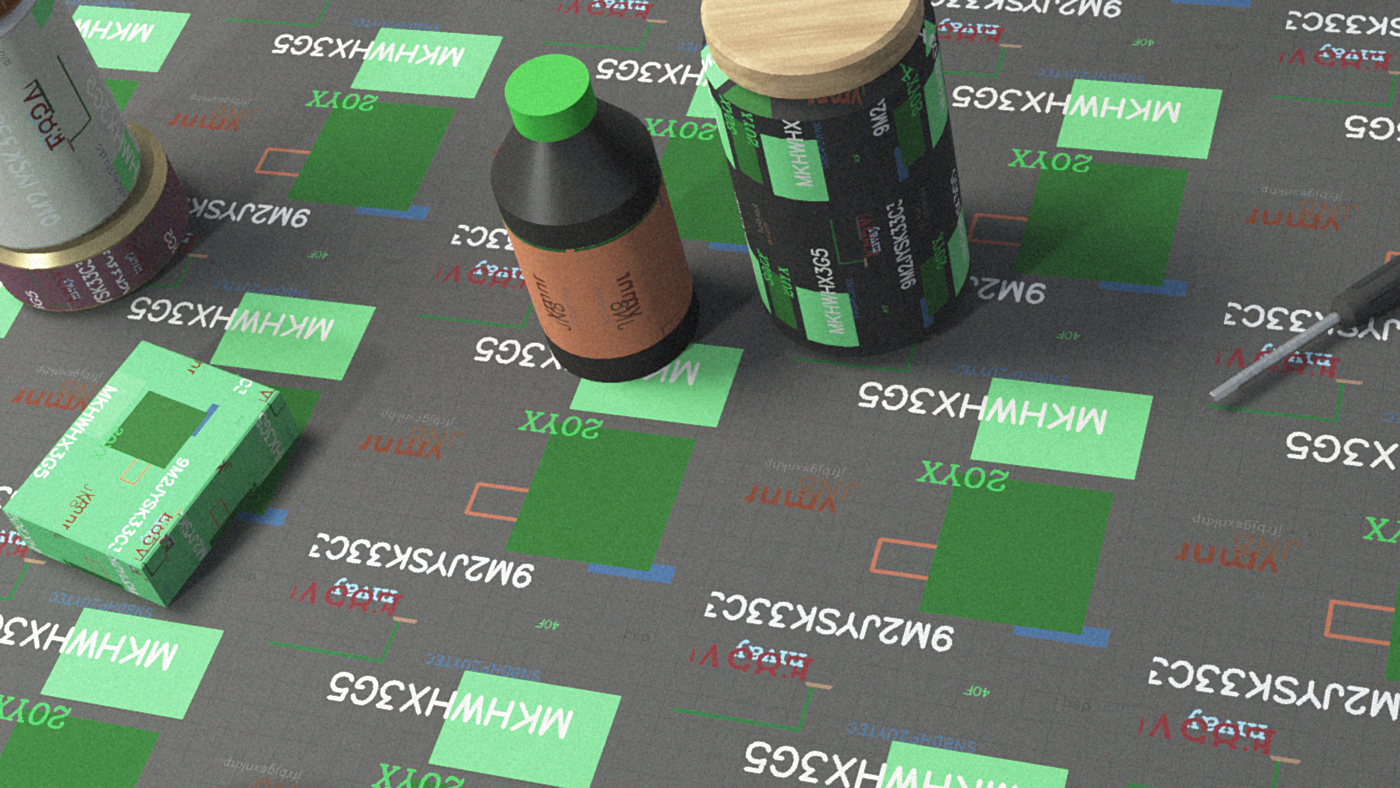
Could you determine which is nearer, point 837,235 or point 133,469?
point 837,235

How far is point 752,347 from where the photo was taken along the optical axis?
3.019 feet

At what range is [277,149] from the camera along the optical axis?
1038 millimetres

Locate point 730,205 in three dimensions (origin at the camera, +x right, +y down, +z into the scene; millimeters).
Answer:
(12, -75, 969)

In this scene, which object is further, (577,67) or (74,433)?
(74,433)

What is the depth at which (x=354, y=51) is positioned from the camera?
3.505ft

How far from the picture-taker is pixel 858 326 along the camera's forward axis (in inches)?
34.88

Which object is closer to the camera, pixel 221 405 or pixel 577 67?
pixel 577 67

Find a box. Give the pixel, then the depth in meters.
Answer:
(153, 472), 0.900 meters

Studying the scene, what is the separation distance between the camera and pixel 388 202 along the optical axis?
1.005 metres

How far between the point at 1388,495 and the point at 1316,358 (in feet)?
0.212

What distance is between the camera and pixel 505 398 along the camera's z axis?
92.7cm

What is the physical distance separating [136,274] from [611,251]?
0.769 feet

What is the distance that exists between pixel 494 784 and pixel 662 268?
20.0 centimetres

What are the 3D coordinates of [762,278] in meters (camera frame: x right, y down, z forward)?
(0.023, -0.043, 0.897)

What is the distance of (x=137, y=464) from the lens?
0.904m

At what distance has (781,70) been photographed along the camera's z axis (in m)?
0.794

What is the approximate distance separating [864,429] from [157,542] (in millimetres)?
261
